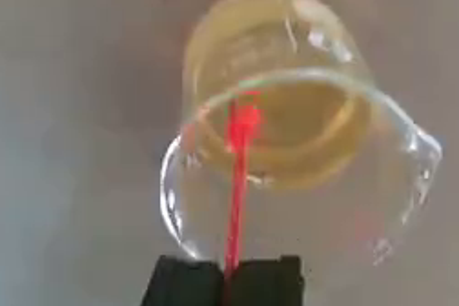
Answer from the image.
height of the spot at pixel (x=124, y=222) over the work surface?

0.0 in

